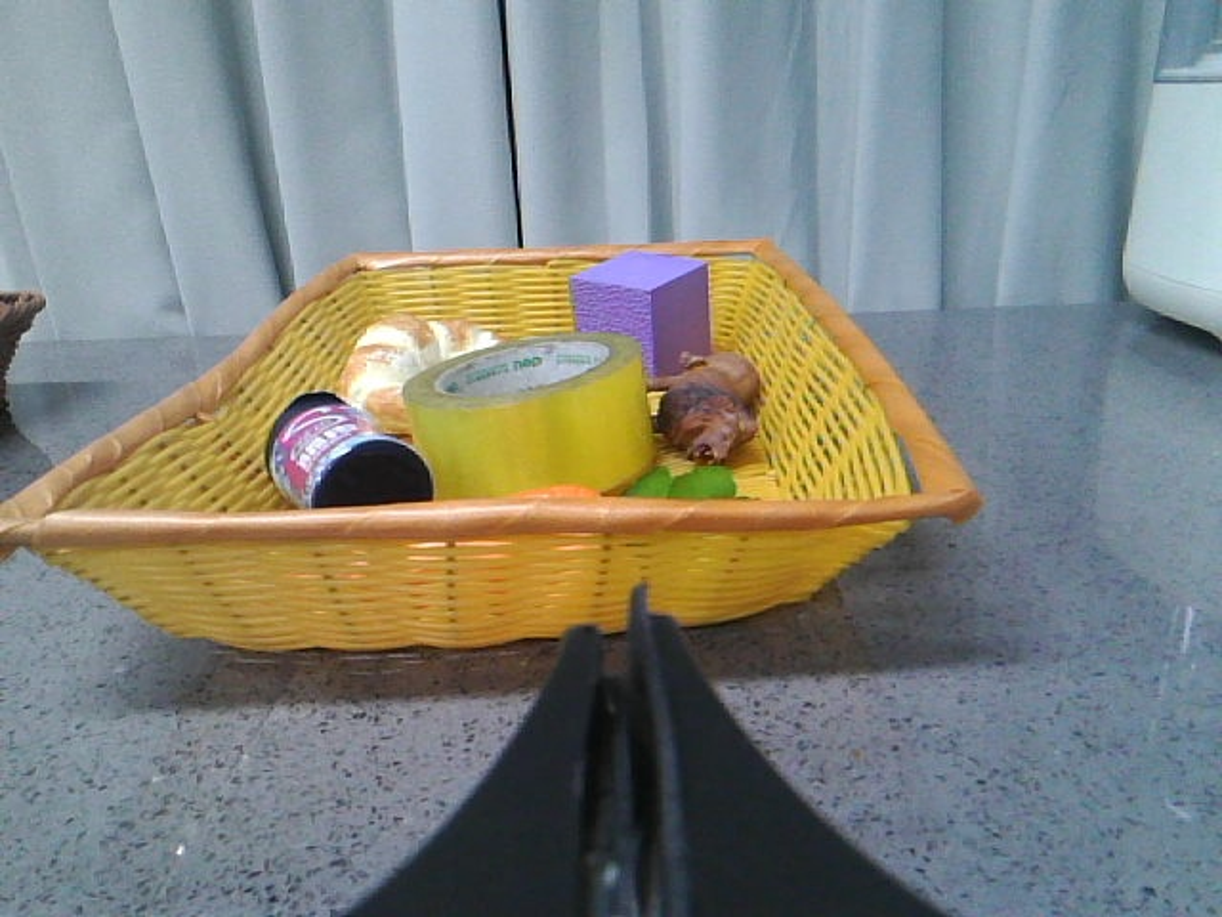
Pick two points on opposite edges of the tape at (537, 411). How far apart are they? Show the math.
Physical size ≈ 10.3 cm
Edges: (412, 421), (648, 410)
Apparent size = √((648 - 412)² + (421 - 410)²) = 236 px
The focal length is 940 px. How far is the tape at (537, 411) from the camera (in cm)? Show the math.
Distance from the camera = focal length · physical size / apparent size = 940 · 10.3 / 236 = 41.0 cm
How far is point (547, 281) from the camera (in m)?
0.612
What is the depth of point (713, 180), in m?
0.721
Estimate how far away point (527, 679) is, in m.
0.301
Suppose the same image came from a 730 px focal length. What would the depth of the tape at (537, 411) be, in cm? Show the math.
Distance from the camera = focal length · physical size / apparent size = 730 · 10.3 / 236 = 31.9 cm
